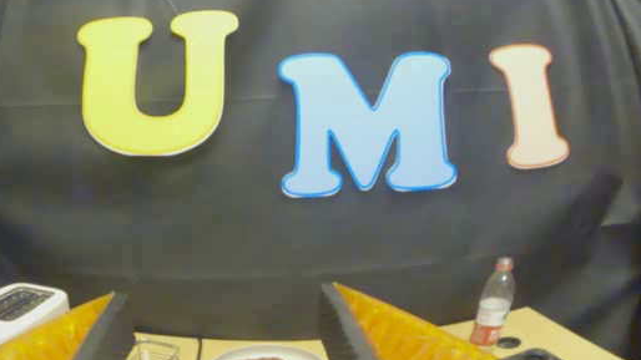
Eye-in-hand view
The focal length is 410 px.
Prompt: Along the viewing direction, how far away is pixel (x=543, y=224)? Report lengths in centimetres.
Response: 85.1 centimetres

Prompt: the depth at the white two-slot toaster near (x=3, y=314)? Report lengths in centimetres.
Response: 44.9 centimetres

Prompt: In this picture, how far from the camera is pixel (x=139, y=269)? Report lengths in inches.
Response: 30.2 inches

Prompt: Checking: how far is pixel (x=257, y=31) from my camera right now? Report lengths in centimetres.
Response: 77.5 centimetres

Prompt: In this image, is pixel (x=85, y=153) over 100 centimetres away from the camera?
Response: nope

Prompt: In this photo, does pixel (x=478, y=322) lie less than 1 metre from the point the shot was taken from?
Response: yep

